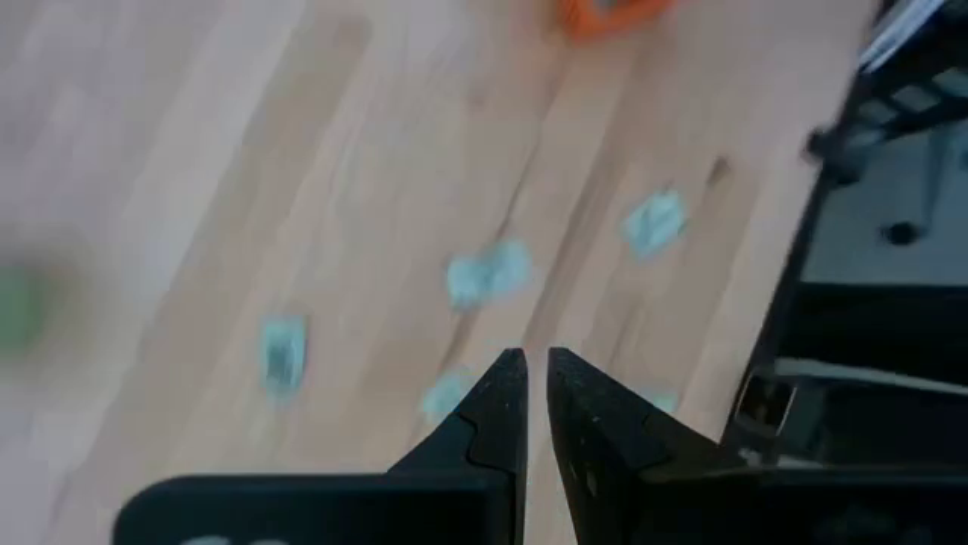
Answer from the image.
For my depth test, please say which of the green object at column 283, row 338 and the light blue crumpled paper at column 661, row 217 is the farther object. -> the light blue crumpled paper
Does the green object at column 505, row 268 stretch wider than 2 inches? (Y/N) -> N
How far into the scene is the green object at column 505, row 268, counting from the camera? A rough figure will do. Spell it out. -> fourteen inches
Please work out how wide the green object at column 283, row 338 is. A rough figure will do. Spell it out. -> one inch
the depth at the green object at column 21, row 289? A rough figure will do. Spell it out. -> twelve inches
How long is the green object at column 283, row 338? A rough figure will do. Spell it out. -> two inches
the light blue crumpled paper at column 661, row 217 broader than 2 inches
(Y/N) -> N
